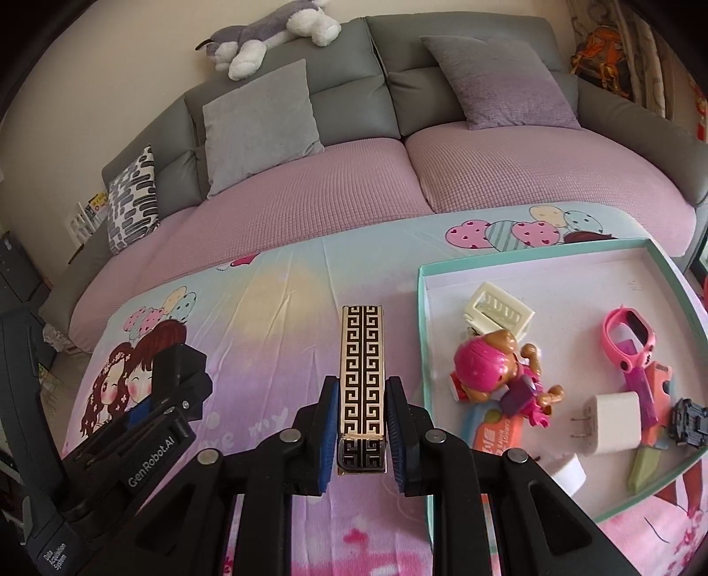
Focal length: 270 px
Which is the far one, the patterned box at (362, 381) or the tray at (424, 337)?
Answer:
The tray.
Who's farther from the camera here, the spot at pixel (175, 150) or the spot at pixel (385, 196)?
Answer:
The spot at pixel (175, 150).
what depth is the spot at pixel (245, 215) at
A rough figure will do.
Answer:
53 cm.
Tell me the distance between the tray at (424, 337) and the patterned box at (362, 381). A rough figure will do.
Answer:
10 cm.
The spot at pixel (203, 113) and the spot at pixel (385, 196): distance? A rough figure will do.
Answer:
83 cm.
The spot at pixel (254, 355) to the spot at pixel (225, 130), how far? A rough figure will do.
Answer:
79 cm.
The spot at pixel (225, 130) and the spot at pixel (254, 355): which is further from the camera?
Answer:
The spot at pixel (225, 130).
